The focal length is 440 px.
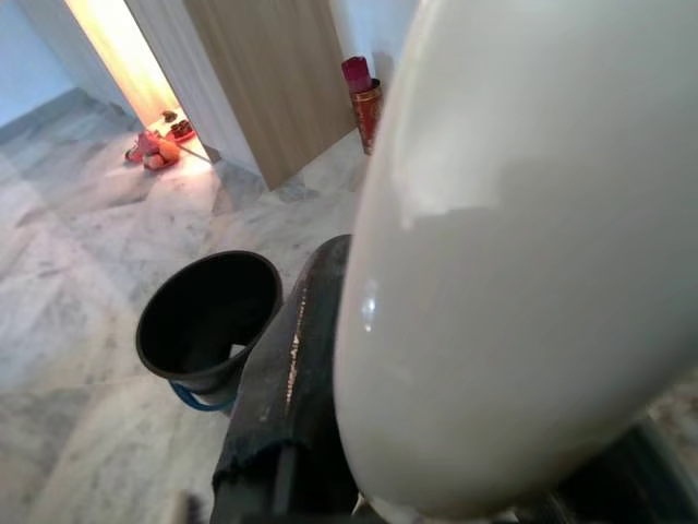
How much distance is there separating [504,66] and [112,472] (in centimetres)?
110.3

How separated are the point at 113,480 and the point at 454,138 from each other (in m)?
1.085

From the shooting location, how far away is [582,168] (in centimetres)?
5.3

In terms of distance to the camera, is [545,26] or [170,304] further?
[170,304]

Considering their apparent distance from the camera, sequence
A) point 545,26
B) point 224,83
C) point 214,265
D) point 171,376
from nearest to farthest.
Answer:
point 545,26, point 171,376, point 214,265, point 224,83

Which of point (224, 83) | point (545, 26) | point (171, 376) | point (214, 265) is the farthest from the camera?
point (224, 83)

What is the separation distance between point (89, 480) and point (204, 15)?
1088 mm

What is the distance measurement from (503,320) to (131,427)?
110.4 centimetres

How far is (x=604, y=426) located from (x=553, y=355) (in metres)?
0.017

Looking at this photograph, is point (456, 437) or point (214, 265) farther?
point (214, 265)

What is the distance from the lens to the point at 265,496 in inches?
2.79

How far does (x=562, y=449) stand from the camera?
6.6cm

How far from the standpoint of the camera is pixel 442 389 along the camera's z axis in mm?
65

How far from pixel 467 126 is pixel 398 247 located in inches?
0.76

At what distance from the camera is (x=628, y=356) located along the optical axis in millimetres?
58

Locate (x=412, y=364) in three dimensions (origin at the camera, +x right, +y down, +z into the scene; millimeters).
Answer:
(10, 16, 67)

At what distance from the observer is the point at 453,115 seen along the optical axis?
0.198 feet

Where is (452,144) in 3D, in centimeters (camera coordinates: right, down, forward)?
(1.4, -1.5, 6.1)

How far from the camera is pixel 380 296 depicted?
6.8 centimetres

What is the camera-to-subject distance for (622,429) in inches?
2.76

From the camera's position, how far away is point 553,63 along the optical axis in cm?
5.4

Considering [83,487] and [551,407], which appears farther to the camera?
[83,487]

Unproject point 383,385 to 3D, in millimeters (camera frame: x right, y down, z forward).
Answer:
(5, 20, 70)
